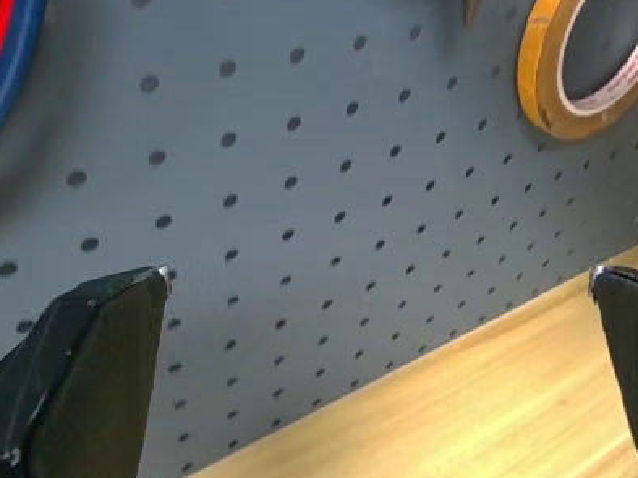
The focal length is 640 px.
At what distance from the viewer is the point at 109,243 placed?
0.665 ft

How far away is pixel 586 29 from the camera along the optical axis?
0.27 metres

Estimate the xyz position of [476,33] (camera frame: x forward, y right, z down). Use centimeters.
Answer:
(23.8, 5.9, -7.7)

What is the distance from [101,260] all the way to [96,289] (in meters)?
0.12

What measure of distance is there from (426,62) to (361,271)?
0.10 meters

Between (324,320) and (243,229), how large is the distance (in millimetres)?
80

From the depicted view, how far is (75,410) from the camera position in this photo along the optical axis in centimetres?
7.1

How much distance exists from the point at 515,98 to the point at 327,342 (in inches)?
5.54

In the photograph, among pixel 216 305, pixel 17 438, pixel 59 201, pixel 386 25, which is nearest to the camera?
pixel 17 438

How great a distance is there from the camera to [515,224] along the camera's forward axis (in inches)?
13.43

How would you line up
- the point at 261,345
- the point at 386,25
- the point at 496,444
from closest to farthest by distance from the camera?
the point at 386,25, the point at 261,345, the point at 496,444

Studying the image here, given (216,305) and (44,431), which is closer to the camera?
(44,431)

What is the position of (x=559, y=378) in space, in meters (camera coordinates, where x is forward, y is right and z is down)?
(0.361, 0.137, 0.079)

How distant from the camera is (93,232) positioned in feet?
0.65

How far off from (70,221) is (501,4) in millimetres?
170

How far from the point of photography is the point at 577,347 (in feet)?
1.24

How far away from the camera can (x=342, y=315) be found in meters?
0.30

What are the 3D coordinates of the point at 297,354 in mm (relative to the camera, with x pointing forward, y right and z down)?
(297, -10, 53)

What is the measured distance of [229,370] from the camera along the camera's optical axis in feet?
0.91

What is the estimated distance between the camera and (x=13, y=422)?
0.06 m

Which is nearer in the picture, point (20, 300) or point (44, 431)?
point (44, 431)

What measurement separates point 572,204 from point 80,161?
0.922ft

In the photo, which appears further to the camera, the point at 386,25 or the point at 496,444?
the point at 496,444
